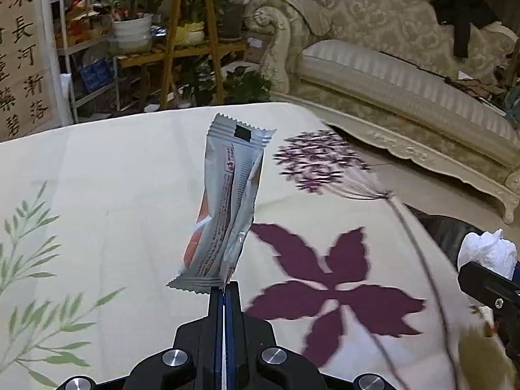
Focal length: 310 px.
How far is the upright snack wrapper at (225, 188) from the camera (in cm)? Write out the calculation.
Real size: about 6.7 cm
Edges: (199, 293), (243, 123)
Apparent size = sqrt((243 - 199)^2 + (293 - 123)^2) = 176 px
Depth = focal length * real size / apparent size = 310 * 6.7 / 176 = 11.8 cm
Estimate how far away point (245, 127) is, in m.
0.114
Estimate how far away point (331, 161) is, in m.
0.304
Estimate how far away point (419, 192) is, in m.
1.315
